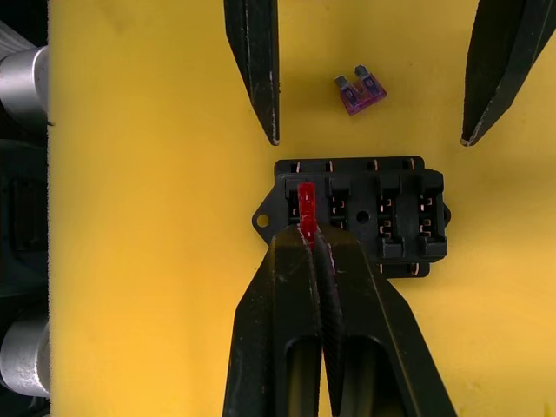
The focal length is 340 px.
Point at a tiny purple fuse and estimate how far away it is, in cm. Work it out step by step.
Pixel: (358, 95)
Endpoints: (341, 98), (375, 79)
Apparent size = √((375 − 341)² + (98 − 79)²) = 39 px
Physical size ≈ 1.7 cm
Depth = focal length × physical size ÷ apparent size = 340 × 1.7 ÷ 39 = 14.8 cm
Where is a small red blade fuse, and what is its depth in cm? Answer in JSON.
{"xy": [309, 217], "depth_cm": 10.1}
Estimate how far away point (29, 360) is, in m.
0.245
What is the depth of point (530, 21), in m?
0.090
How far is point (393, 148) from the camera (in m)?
0.151
